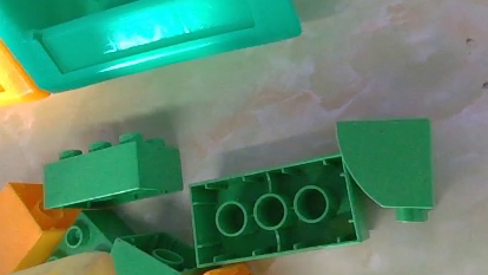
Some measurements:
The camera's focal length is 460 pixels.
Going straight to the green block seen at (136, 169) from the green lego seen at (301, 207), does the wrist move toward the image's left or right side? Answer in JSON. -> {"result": "left"}
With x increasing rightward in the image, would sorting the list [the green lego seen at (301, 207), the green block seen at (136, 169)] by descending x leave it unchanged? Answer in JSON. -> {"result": "yes"}
